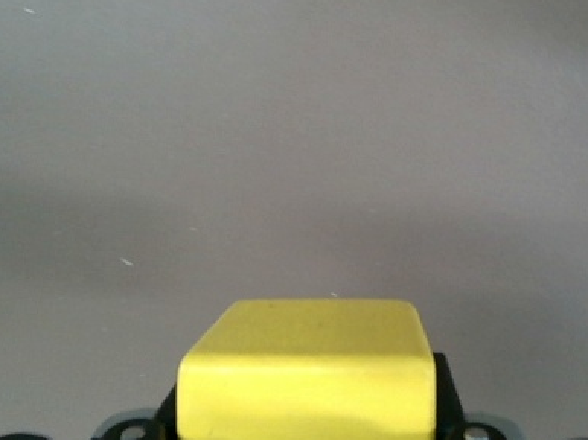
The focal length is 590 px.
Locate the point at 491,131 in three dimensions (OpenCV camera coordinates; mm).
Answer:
(113, -51, 326)

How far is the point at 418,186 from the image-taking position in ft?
1.10

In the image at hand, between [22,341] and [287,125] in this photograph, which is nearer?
[287,125]

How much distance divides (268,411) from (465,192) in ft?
0.81

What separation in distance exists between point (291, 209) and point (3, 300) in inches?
6.75

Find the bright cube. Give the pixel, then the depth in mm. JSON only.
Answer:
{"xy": [303, 417], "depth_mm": 114}

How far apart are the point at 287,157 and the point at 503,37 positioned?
0.14 m

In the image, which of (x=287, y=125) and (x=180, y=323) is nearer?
(x=287, y=125)

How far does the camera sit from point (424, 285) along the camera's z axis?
34.8 centimetres

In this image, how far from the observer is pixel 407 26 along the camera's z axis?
314 mm

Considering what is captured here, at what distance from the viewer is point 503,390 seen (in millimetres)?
363

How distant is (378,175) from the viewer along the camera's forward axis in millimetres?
334

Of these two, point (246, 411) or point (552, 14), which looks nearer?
point (246, 411)

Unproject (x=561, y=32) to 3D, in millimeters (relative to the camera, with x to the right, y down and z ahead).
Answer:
(151, -106, 311)

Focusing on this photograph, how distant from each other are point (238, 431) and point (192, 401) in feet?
0.04

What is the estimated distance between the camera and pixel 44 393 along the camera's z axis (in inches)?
14.63

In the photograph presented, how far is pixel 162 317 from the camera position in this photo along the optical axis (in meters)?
0.36

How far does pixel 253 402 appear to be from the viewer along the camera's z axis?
115mm
